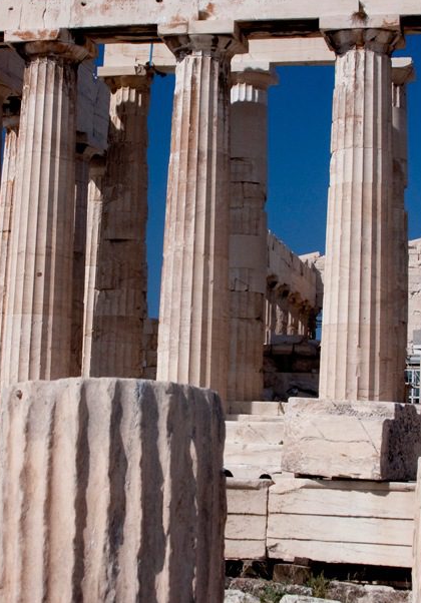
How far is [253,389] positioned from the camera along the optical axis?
931 inches

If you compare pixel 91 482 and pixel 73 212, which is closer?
pixel 91 482

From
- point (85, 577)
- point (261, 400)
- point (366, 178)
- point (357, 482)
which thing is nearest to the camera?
point (85, 577)

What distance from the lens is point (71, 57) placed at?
21.9 meters

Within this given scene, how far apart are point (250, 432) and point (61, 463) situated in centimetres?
1409

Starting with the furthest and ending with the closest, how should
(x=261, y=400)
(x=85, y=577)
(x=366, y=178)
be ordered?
(x=261, y=400) → (x=366, y=178) → (x=85, y=577)

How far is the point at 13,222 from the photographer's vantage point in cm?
2178

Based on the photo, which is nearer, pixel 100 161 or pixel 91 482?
pixel 91 482

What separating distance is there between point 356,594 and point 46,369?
33.2 ft

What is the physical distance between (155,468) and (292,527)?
7.89m

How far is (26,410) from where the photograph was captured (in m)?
5.31

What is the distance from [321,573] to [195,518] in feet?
24.3

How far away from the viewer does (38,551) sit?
513cm

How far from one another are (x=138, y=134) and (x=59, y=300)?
515 centimetres

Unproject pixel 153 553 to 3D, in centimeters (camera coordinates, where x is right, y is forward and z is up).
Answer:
(-24, 517, -106)

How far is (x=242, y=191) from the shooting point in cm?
2428

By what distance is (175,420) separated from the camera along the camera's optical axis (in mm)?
5339

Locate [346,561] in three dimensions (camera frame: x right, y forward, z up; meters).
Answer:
(1.37, 12.48, -2.63)

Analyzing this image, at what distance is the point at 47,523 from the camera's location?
16.9ft

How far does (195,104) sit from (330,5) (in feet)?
9.17

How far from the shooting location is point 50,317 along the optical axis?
21.3 metres

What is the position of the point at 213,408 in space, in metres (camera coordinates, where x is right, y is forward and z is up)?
(0.01, 5.63, -0.49)
